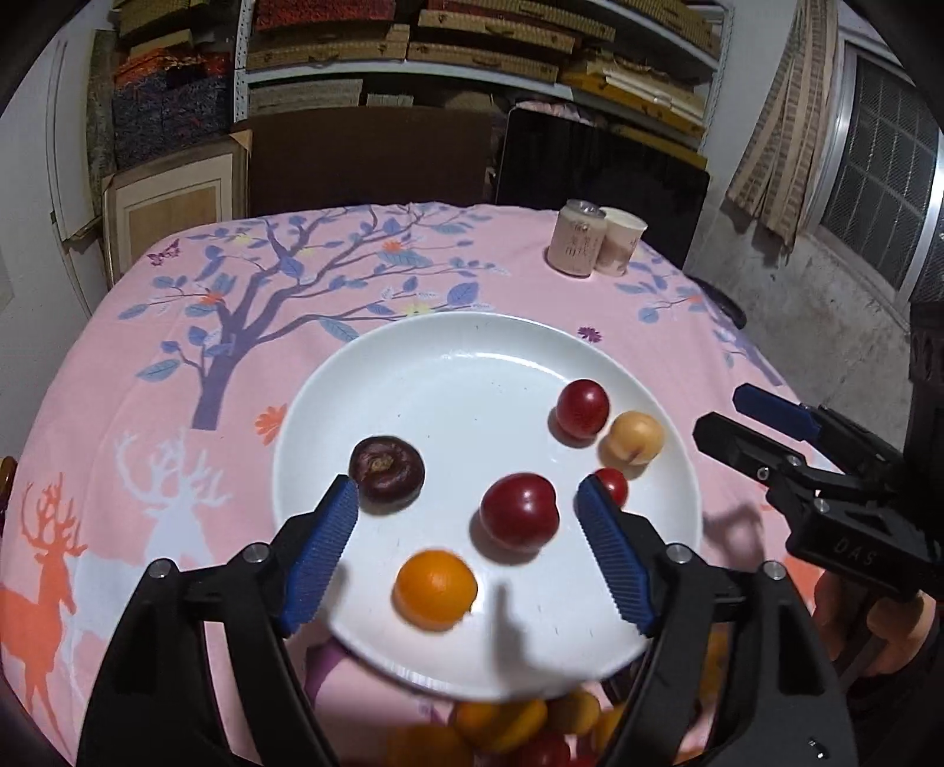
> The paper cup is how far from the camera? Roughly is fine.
about 41 cm
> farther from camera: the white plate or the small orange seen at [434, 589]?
the white plate
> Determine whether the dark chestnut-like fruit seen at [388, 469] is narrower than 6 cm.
yes
